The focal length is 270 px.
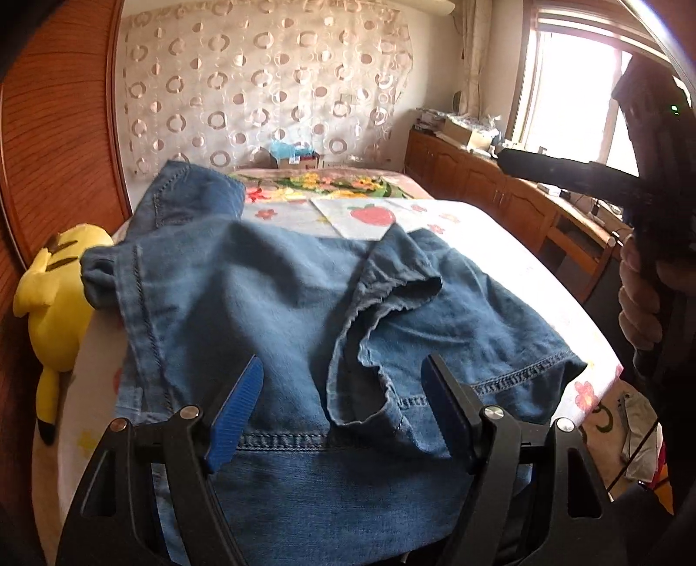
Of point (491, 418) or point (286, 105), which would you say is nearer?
point (491, 418)

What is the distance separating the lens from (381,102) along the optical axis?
5.606ft

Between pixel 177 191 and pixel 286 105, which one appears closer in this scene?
pixel 177 191

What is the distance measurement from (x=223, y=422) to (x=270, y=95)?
2.059 meters

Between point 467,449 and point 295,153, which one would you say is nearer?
point 467,449

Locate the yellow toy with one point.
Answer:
[56,295]

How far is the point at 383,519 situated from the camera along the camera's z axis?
0.100m

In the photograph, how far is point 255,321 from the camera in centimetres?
15.3

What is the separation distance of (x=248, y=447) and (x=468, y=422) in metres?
0.106

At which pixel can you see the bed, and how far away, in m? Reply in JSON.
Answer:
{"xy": [513, 244], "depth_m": 0.430}

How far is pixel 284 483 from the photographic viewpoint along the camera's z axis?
10.6 cm

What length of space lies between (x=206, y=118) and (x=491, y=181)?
194.0 centimetres

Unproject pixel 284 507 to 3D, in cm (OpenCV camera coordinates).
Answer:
(-2.8, 10.6, 9.7)

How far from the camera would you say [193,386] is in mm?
129

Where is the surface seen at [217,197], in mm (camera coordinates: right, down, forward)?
(-170, -128, 318)

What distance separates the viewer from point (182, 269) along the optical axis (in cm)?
16.5

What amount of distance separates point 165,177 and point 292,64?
69.52 inches

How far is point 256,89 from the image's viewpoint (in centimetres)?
140.2

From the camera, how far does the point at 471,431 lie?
0.063 metres

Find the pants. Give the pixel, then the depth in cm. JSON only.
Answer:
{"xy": [279, 313], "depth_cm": 16.9}
